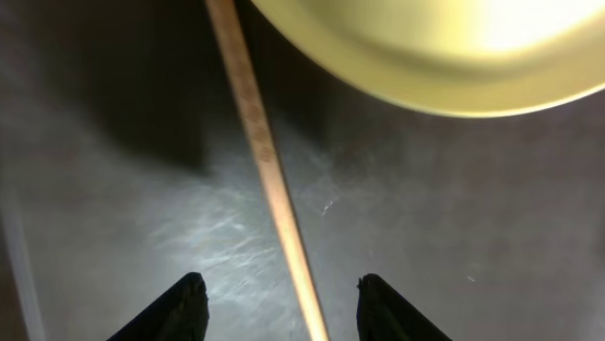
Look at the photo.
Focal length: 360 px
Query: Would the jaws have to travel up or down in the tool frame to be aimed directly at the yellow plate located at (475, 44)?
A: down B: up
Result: B
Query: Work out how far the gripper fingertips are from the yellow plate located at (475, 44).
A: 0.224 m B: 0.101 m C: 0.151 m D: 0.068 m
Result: B
